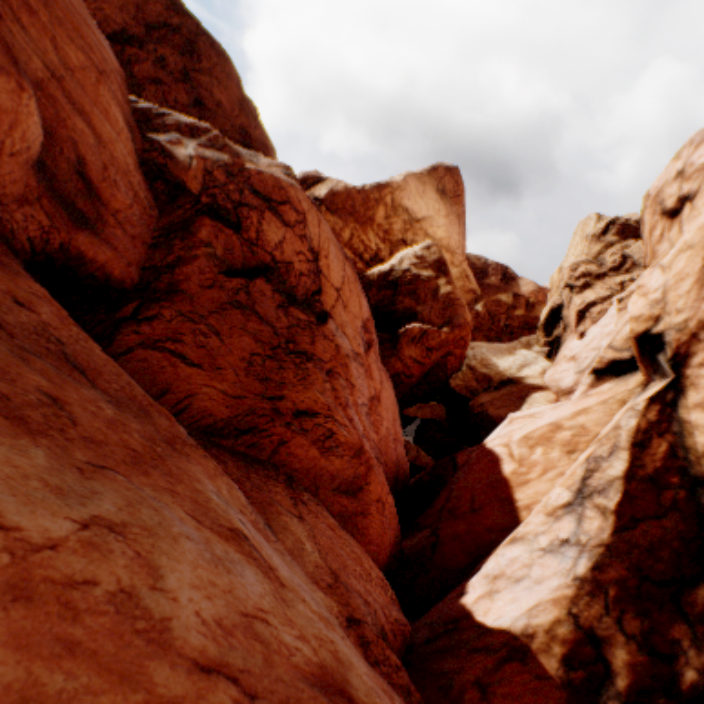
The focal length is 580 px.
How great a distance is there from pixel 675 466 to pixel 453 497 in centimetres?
802

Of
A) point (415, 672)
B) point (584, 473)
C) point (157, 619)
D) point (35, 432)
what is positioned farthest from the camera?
point (584, 473)

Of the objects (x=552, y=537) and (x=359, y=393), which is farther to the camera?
(x=359, y=393)

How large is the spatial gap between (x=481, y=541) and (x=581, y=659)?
6.26 m

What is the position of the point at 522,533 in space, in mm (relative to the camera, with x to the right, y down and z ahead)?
(4257, 4528, 13762)

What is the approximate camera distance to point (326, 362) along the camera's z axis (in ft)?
62.0

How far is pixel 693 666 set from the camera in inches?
422

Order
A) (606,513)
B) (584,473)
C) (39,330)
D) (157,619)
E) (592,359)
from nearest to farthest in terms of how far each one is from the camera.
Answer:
(157,619) → (39,330) → (606,513) → (584,473) → (592,359)

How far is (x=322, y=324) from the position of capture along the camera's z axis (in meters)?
21.2

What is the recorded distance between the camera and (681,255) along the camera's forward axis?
49.1 feet

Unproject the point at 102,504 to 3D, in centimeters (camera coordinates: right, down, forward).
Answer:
(-250, 157, 585)

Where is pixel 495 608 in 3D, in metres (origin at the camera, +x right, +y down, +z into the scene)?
(3.27, 5.81, 12.37)

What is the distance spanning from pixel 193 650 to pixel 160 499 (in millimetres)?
2140

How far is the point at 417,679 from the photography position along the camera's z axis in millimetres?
11010

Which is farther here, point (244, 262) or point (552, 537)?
point (244, 262)

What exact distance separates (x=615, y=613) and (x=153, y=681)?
10464mm

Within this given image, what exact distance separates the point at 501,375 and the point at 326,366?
2958 cm

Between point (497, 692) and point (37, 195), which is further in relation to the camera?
point (37, 195)

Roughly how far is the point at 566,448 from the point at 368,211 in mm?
41555

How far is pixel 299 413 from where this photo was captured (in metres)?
15.7

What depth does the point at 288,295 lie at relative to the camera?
2105 cm

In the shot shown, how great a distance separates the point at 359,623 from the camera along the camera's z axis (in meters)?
9.07

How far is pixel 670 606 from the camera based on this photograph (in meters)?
11.4
